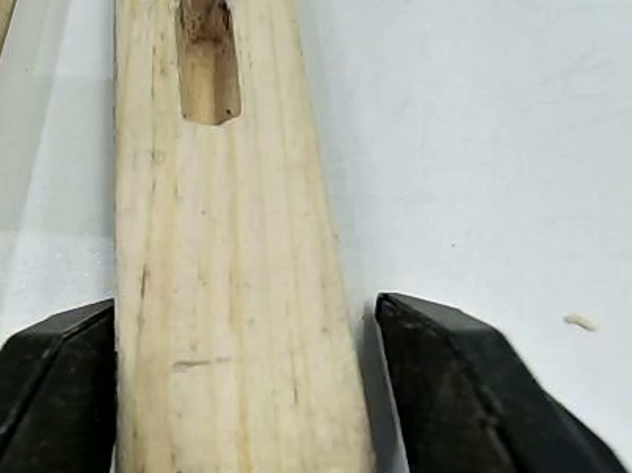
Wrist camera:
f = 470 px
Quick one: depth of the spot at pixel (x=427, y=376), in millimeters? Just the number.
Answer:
78
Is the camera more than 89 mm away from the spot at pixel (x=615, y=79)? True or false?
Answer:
true
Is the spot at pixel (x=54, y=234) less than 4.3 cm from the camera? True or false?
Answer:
false
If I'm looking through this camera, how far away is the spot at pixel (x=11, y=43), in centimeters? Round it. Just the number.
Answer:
13
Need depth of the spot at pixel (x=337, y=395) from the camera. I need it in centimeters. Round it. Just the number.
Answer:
7
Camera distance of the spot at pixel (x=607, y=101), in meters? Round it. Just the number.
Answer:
0.14
